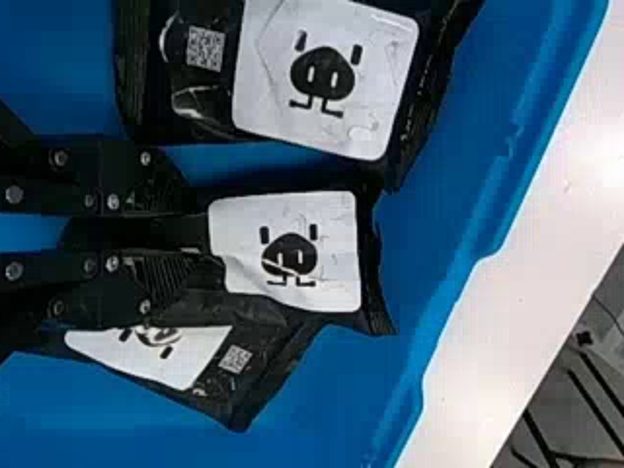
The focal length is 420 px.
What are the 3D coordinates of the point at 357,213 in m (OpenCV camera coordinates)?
(0.021, -0.009, 0.191)

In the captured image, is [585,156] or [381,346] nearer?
[381,346]

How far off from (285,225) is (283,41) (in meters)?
0.07

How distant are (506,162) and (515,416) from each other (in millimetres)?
301

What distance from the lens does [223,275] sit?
19.2 cm

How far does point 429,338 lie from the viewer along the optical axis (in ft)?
0.66

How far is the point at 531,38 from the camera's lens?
0.15m

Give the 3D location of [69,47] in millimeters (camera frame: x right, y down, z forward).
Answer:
(-98, -75, 172)

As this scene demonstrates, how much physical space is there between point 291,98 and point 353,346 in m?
0.14

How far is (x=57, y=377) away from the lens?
0.24 meters

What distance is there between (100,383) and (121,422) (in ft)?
0.11

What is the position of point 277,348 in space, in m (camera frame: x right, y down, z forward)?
(-0.019, 0.065, 0.241)

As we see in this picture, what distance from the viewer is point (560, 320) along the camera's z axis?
0.33 m

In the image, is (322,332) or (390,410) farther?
(322,332)

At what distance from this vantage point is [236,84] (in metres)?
0.17

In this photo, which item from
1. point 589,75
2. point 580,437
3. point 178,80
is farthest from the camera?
point 580,437

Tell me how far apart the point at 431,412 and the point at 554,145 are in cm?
22.3

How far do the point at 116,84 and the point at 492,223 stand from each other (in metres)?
0.16

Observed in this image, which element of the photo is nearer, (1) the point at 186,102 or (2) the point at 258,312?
(1) the point at 186,102

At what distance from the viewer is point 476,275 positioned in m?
0.28

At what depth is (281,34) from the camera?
0.518ft

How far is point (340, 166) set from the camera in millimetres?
218

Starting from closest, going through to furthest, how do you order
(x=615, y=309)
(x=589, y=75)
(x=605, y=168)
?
(x=589, y=75) < (x=605, y=168) < (x=615, y=309)
